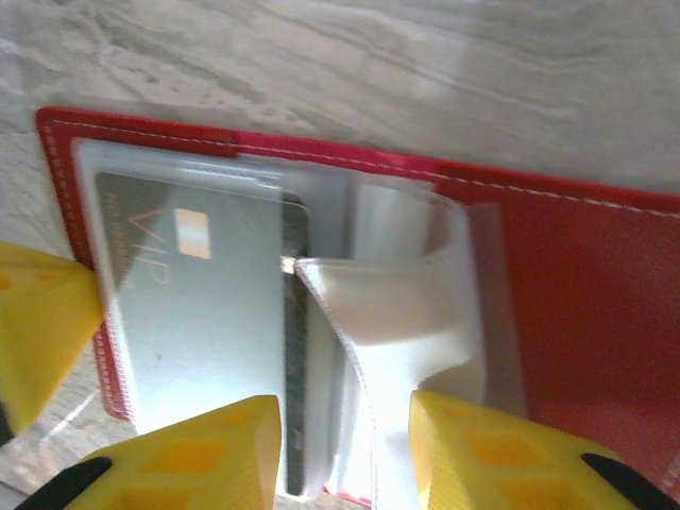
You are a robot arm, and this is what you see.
I need to know if the holder at <595, 287> is closer than 17 centimeters to the camera.
A. Yes
B. No
Answer: A
what's the real distance the holder at <595, 287> to the VIP card at <191, 308>
A. 16.5 centimeters
B. 8.8 centimeters
Answer: B
Does the spot at <9, 303> sit beyond the 22 centimeters mark from the camera?
A. Yes
B. No
Answer: B
